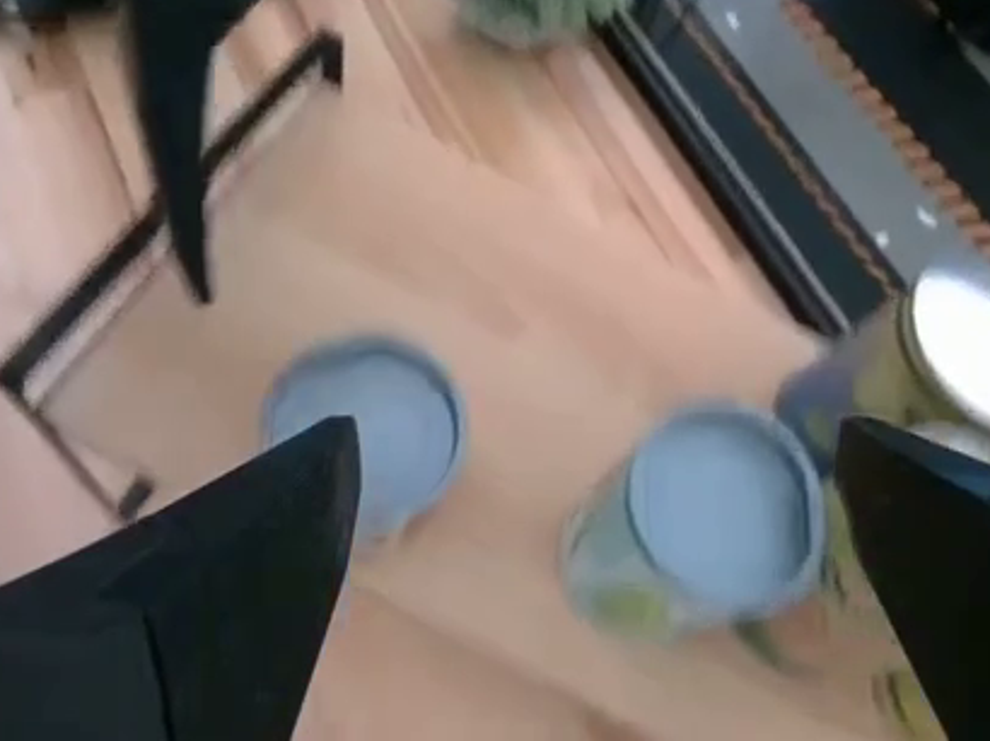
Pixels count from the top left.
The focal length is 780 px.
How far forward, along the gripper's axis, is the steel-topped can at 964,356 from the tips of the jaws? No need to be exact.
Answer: 15 cm.
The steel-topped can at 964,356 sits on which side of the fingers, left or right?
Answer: Right.
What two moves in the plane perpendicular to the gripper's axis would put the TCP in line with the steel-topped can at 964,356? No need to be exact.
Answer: Right: 14 cm, down: 5 cm.
